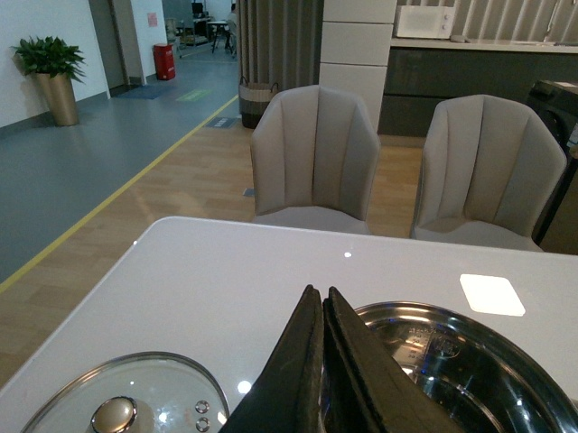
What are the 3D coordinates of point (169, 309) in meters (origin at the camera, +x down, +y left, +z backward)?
(0.148, 0.200, -0.604)

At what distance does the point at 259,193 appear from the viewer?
145.0 cm

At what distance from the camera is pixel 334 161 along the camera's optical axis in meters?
1.436

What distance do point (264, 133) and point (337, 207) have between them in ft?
1.431

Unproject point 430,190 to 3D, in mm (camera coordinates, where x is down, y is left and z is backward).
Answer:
(-116, -525, -1329)

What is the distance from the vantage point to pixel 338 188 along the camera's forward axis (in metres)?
1.483

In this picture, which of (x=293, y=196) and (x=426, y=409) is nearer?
(x=426, y=409)

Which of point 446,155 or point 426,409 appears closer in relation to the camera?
point 426,409

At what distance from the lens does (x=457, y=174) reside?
1342 millimetres

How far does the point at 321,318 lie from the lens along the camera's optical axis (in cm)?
8.5

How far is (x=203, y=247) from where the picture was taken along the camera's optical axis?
76.0 centimetres

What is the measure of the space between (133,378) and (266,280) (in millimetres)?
274

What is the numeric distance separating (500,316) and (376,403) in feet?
2.156

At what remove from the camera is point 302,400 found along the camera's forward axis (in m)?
0.061

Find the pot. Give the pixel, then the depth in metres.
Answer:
(470, 370), 0.374 metres

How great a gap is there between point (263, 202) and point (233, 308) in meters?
0.892

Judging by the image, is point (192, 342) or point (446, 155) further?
point (446, 155)

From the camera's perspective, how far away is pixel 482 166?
1.341m
